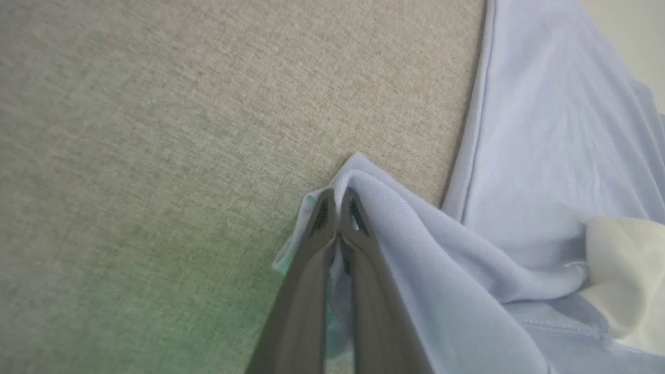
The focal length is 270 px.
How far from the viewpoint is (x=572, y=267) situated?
0.492 feet

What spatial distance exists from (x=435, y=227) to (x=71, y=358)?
13.3 cm

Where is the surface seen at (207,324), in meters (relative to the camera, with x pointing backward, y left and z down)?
(-0.088, 0.042, 0.047)

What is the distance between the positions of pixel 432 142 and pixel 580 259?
12.7 cm

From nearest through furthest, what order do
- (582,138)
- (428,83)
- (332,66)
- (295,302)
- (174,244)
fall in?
(295,302), (174,244), (332,66), (428,83), (582,138)

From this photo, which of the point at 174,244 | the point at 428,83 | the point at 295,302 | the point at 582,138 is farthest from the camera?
the point at 582,138

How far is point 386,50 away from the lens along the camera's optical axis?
12.1 centimetres

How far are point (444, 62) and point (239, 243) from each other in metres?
0.133

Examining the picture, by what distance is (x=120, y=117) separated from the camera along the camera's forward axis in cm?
7.9

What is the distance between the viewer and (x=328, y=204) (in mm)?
92

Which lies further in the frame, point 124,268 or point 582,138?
point 582,138

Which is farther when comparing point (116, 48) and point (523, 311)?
point (523, 311)

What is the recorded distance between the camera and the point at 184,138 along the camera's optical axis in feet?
0.282

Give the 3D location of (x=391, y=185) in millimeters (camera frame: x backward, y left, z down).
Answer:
(-112, -25, -1)

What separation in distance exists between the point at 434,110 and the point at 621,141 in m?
0.195

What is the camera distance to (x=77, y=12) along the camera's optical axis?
0.247 feet

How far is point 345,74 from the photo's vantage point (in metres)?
0.111

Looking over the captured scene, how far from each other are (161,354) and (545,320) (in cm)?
16.7

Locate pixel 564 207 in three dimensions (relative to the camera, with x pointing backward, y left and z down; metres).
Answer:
(-0.162, -0.146, 0.013)

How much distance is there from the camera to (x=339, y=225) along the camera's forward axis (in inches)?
3.35

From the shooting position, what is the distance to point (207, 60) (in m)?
0.090

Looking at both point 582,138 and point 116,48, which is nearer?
point 116,48

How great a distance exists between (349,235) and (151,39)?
3.63 inches
